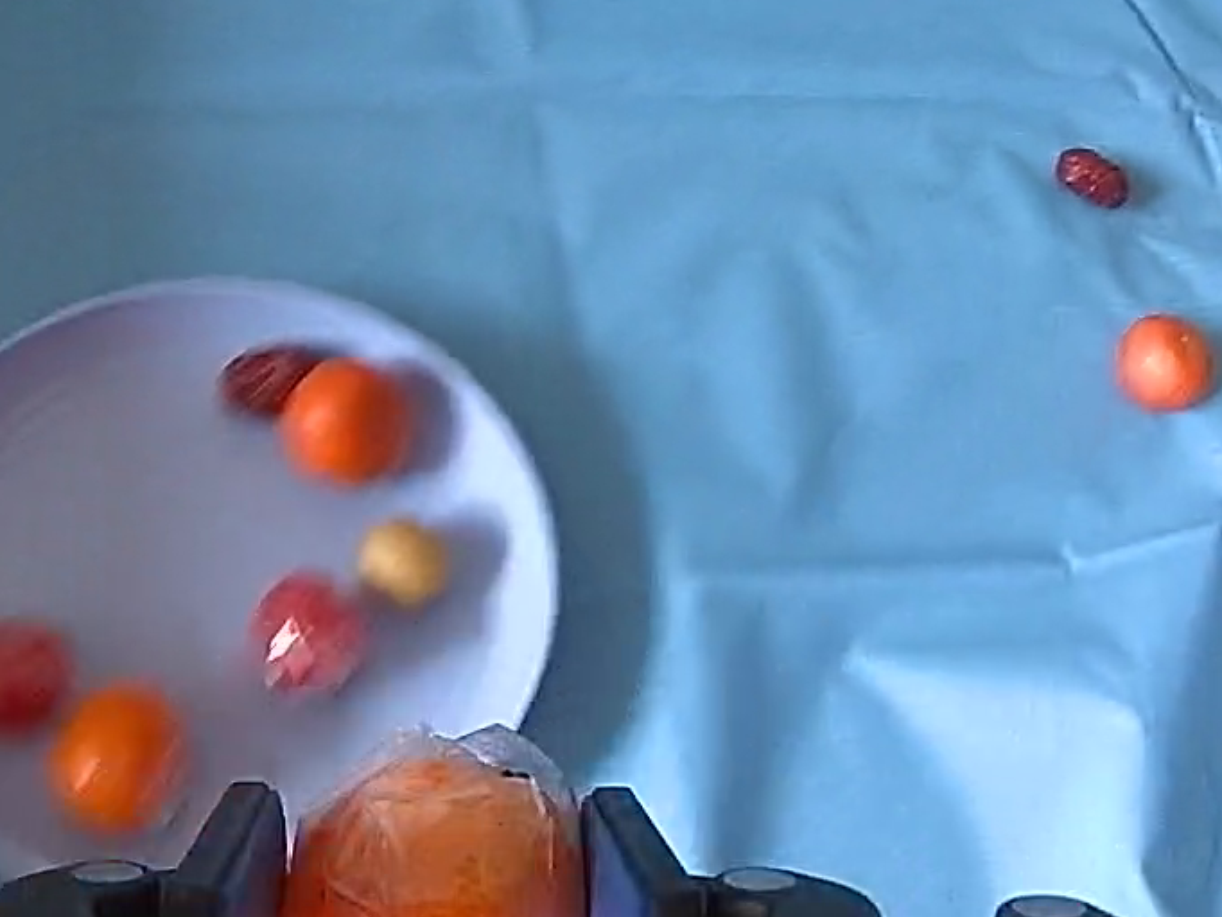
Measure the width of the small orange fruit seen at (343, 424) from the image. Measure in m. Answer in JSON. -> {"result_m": 0.037}
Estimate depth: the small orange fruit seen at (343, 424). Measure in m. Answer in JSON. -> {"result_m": 0.382}
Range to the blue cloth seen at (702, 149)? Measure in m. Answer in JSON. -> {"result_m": 0.491}
